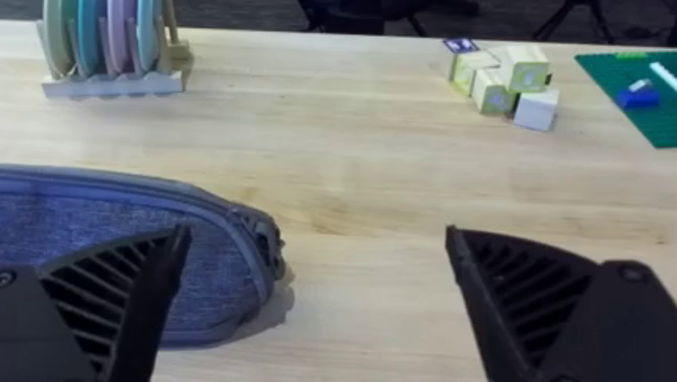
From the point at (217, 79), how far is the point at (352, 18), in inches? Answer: ~38.2 in.
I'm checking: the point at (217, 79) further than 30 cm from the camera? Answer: Yes.
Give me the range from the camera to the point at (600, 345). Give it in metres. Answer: ~0.119 m.
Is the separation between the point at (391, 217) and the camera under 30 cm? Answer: No.
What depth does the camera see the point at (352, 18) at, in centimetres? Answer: ~145.9 cm.
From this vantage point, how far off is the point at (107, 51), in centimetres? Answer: ~50.4 cm.
